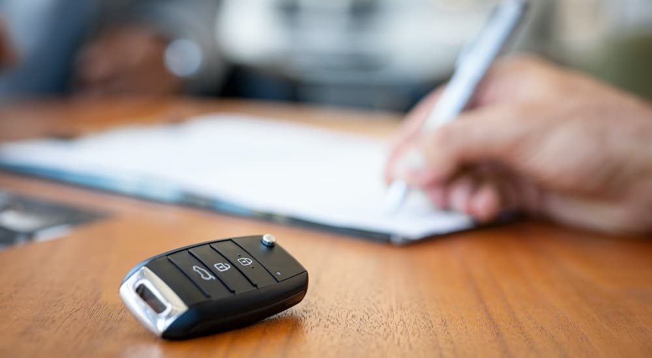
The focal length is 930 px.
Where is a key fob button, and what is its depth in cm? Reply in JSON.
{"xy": [271, 258], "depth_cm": 33.8}
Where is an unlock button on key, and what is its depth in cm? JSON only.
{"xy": [223, 269], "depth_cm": 32.0}
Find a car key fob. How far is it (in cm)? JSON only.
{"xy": [214, 286], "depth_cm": 31.0}
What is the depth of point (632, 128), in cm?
48.7
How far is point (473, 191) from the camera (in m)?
0.481
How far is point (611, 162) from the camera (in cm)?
48.1
